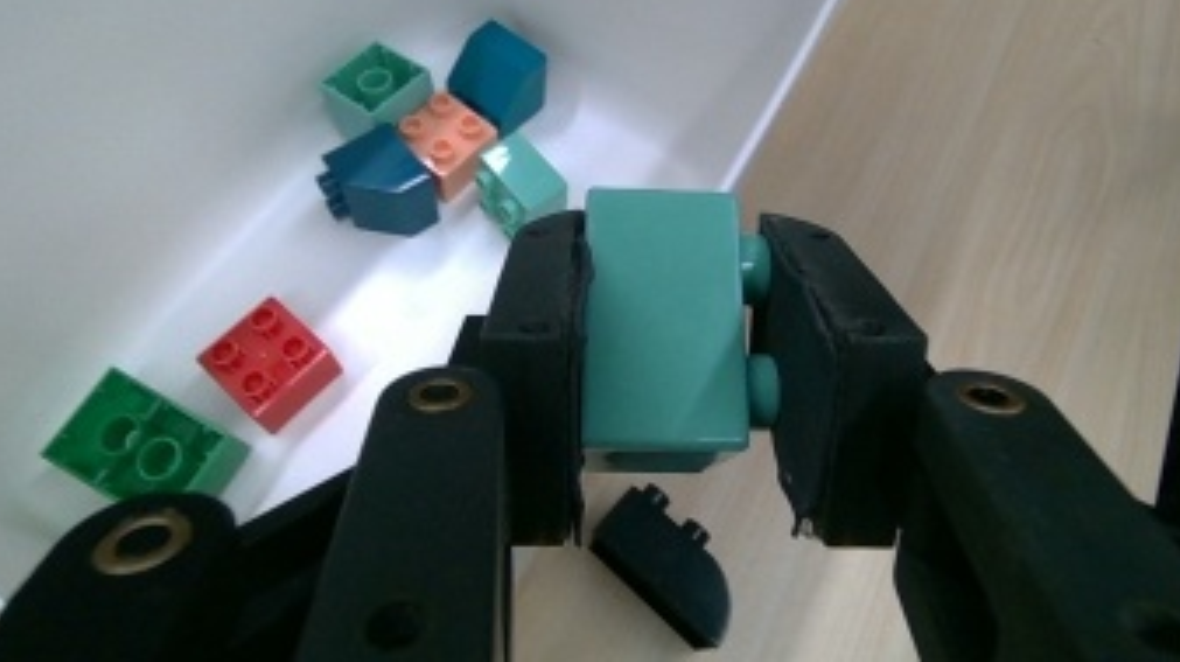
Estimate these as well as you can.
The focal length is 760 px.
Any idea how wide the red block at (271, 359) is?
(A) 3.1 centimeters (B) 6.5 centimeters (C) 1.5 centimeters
A

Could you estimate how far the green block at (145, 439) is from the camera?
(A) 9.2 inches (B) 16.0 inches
A

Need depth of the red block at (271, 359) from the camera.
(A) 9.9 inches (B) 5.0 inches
A

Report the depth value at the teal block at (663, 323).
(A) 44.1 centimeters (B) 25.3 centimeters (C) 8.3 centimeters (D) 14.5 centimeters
C

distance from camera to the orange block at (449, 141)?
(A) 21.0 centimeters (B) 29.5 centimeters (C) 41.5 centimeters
B

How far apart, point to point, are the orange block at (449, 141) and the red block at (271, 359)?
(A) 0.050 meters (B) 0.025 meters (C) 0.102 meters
C

